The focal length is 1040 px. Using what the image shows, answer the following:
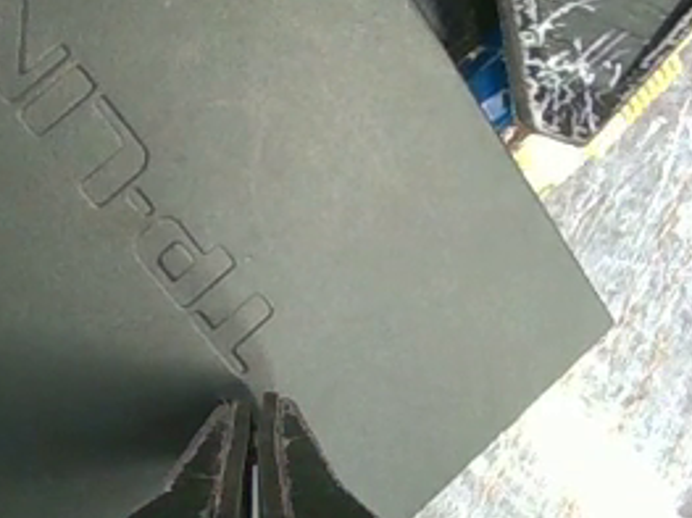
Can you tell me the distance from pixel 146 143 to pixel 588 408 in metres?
0.12

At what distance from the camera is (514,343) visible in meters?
0.17

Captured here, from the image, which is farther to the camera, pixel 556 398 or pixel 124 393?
pixel 556 398

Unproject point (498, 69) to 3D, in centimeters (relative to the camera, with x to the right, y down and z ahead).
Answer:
(2.5, -3.1, 17.3)

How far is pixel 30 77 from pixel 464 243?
0.07 metres

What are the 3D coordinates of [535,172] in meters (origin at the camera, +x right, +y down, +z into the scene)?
(0.031, -0.014, 0.175)

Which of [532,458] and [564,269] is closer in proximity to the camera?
[564,269]

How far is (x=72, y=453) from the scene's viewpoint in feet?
0.47

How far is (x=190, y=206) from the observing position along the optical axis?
0.14 meters

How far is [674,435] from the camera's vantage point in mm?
225

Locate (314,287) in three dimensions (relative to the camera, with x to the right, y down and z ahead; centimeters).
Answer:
(-0.5, 0.4, 15.3)

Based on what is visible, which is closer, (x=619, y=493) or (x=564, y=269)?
(x=564, y=269)

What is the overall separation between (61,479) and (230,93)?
5.9cm

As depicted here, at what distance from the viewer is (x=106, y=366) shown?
141 millimetres

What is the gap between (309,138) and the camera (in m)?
0.15

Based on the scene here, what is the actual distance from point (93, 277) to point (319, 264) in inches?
1.32

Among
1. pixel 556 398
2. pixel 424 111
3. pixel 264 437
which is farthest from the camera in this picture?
pixel 556 398

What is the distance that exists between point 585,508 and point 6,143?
0.14 meters

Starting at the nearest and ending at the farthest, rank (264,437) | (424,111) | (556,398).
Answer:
(264,437), (424,111), (556,398)

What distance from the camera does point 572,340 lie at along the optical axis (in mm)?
175

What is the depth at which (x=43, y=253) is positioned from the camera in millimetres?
135

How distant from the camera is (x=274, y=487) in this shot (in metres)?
0.11
